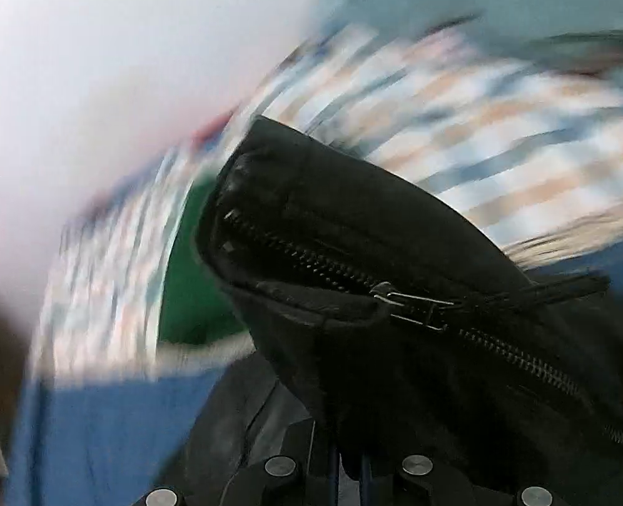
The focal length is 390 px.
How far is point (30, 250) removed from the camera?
115.6 centimetres

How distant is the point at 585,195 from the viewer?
0.234 metres

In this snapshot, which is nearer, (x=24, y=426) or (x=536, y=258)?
(x=536, y=258)

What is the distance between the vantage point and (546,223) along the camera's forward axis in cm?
24.2

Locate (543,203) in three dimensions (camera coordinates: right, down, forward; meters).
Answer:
(0.173, -0.041, 0.252)

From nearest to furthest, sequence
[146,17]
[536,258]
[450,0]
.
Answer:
[536,258], [450,0], [146,17]

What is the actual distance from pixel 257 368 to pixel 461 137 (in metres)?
0.276

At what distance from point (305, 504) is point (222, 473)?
0.693ft

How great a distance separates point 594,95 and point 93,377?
660 millimetres

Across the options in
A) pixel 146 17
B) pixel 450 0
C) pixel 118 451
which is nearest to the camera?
pixel 118 451

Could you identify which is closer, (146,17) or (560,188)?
(560,188)

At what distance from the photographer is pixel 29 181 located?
97.7cm

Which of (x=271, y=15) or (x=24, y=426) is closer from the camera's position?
(x=24, y=426)

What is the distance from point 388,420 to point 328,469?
19 millimetres

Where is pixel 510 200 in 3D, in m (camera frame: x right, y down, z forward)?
(0.152, -0.044, 0.270)

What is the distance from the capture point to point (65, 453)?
370 mm

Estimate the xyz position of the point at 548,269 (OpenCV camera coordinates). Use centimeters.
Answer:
(15.6, 0.8, 22.2)

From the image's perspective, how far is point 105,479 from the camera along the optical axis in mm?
308

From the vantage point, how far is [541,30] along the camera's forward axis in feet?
1.151

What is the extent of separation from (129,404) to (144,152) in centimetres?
81.7

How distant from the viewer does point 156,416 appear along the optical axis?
0.326 metres

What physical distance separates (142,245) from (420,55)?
0.494 m

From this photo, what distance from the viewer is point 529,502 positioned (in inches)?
2.19
